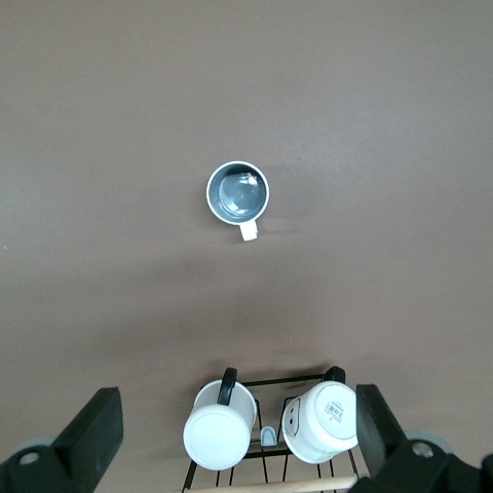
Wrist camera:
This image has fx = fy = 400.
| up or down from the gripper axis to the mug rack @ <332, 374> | down |
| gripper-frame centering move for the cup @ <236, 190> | 27 mm to the left, then 95 mm up |
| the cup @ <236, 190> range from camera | 586 mm |
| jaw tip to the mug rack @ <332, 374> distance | 444 mm |
